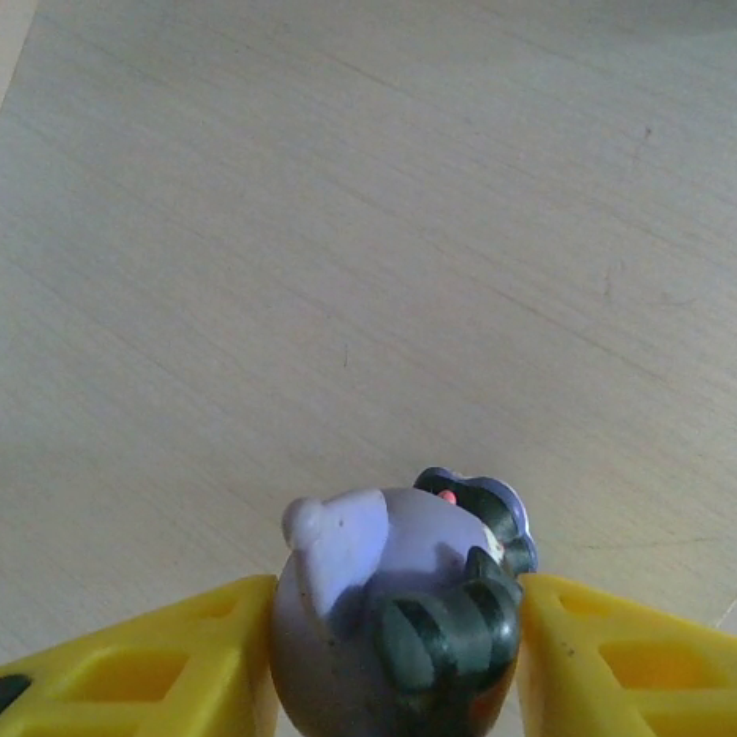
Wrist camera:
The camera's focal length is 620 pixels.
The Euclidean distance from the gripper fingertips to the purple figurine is 2.7 cm.
